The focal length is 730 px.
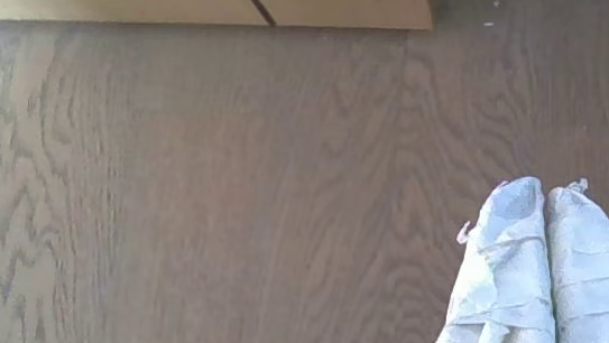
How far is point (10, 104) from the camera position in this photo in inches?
32.61

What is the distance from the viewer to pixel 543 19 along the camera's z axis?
0.719 metres

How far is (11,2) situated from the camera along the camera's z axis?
79.1 centimetres

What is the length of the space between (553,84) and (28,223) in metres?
0.535

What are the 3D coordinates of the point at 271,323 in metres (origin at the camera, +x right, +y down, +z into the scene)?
(-0.029, 0.144, 0.708)

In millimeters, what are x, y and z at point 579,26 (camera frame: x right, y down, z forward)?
(273, -147, 708)

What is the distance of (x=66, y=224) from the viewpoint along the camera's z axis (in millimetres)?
783

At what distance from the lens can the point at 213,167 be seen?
761 mm

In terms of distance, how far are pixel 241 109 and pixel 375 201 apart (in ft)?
0.542

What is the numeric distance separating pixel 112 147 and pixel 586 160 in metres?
0.468

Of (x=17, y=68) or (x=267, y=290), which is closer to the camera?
(x=267, y=290)

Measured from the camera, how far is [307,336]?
27.42 inches

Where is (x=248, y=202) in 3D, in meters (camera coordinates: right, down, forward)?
(-0.051, 0.031, 0.743)

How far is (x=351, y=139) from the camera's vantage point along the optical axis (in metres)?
0.734

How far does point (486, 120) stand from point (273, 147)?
0.212 meters

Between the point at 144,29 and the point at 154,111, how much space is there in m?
0.088

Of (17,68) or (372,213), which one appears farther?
(17,68)

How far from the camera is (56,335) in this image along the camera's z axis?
29.83 inches

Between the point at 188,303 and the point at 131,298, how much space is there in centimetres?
5.7

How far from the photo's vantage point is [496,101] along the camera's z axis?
27.92 inches
